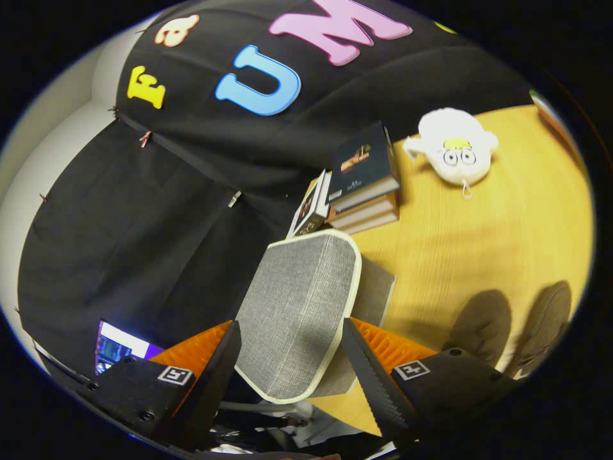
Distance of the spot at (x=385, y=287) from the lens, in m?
0.316 m
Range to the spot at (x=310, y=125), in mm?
689 mm
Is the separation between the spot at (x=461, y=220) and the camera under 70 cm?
yes
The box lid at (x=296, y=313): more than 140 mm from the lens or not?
yes
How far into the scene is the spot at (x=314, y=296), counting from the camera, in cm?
24.0 cm
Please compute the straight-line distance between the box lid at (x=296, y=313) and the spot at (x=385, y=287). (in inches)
6.3 in
